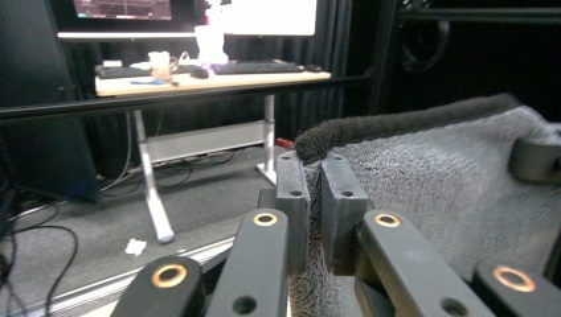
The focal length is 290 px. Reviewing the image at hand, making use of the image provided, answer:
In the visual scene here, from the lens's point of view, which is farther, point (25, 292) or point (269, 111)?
point (269, 111)

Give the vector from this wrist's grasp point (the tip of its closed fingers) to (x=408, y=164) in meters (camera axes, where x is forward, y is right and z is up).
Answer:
(0.022, 0.050, -0.001)

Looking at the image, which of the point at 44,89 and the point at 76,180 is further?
the point at 76,180

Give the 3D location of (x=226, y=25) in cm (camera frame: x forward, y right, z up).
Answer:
(142.2, -26.8, 66.2)

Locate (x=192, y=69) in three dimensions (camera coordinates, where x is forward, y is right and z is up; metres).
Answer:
(1.259, -0.388, 0.394)

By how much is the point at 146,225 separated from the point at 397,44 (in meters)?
1.495

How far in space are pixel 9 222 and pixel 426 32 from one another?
2.187m

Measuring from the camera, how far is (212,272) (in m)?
0.066

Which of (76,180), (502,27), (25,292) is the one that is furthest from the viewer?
(76,180)

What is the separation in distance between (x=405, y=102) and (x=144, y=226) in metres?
1.436

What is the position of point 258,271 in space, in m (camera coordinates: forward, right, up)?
(0.054, -0.004, -0.021)

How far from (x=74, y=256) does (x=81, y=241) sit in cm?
10.3

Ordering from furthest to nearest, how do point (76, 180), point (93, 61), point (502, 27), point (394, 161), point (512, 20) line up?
point (93, 61)
point (76, 180)
point (502, 27)
point (512, 20)
point (394, 161)

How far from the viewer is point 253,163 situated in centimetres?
210.6

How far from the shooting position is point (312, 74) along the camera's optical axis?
1.332m

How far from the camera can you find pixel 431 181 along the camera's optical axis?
139 mm

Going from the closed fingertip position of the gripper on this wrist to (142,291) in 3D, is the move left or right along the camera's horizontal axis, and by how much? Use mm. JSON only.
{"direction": "left", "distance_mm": 35}

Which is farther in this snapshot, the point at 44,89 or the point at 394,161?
the point at 44,89

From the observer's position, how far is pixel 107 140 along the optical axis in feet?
5.556

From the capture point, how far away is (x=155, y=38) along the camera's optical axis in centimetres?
134.4

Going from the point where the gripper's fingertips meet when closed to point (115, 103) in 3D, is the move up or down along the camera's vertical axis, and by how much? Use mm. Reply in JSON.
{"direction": "up", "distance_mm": 168}

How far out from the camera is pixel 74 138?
4.056 feet

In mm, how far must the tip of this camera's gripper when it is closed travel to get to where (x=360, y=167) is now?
28

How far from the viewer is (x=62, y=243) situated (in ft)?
4.347

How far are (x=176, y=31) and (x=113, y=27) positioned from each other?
269 millimetres

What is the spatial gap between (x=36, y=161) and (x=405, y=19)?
1.843 meters

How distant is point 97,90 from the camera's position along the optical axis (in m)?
0.968
